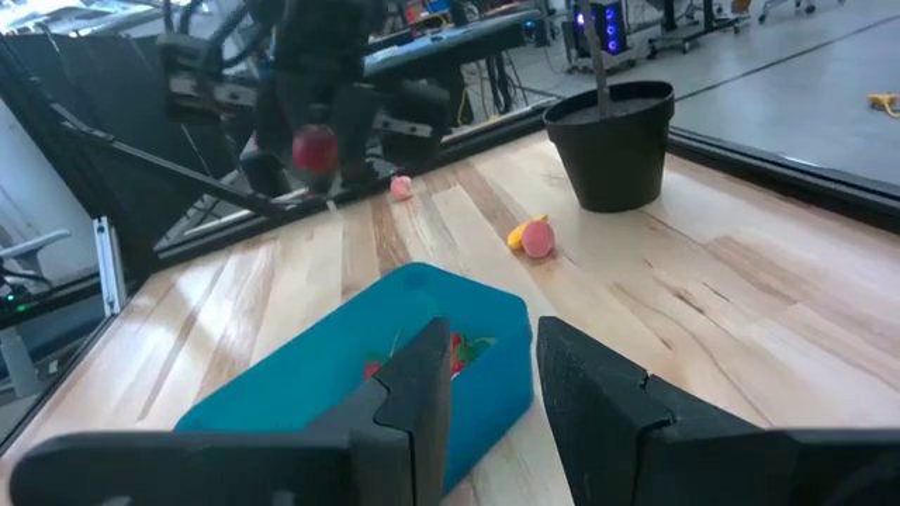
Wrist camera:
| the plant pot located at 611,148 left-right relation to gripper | Right. |
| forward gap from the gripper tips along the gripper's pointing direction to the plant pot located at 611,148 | 32.1 centimetres. |
